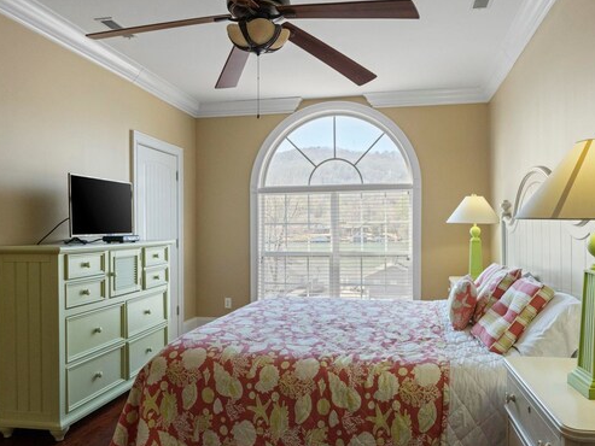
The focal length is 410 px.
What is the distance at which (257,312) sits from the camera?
9.05 feet

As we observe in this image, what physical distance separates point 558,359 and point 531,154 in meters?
1.72

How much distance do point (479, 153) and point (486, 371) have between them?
3116 mm

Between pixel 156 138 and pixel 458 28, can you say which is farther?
pixel 156 138

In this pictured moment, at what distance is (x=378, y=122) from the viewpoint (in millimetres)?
4491

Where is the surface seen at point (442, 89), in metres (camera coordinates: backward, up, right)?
(-4.24, 1.39, 1.51)

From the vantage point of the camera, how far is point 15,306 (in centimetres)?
254

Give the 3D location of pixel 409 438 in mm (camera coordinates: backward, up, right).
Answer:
(-1641, -881, 460)

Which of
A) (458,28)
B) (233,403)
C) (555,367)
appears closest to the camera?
(555,367)

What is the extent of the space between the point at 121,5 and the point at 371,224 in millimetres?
2991

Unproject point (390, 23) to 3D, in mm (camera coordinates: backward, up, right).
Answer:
(-2904, 1404, 658)

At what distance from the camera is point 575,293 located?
1879mm

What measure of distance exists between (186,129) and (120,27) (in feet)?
5.71

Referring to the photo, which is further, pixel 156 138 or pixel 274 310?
pixel 156 138

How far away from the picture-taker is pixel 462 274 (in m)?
4.23

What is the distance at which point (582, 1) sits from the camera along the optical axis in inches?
77.5

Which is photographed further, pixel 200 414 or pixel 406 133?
pixel 406 133

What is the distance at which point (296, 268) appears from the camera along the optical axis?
15.5ft

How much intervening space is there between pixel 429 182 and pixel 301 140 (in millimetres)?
1518

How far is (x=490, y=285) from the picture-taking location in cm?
234

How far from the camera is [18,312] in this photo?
2.53m

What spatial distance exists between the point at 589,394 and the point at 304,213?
371 cm

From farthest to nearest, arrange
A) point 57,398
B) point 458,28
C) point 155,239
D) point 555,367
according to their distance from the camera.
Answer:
1. point 155,239
2. point 458,28
3. point 57,398
4. point 555,367
